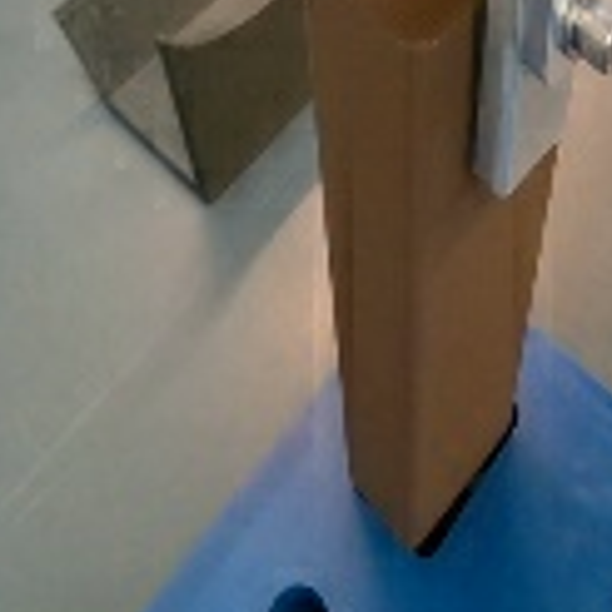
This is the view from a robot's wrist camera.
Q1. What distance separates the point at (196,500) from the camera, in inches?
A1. About 12.3 in.

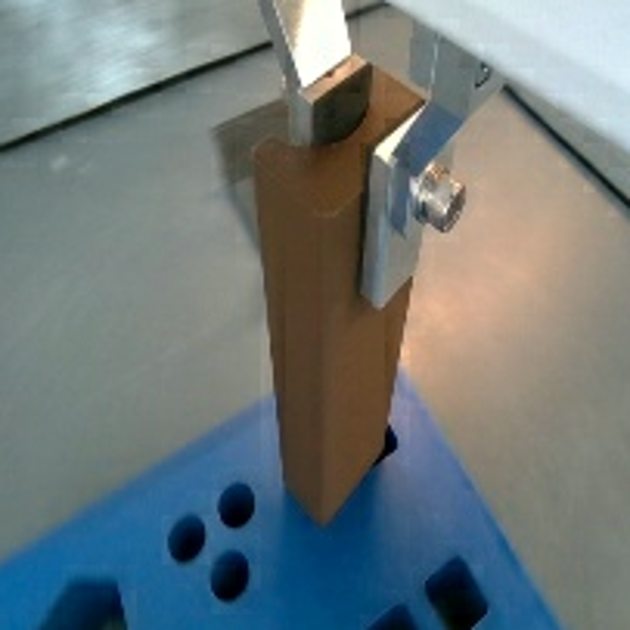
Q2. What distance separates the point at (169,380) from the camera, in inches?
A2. About 13.5 in.

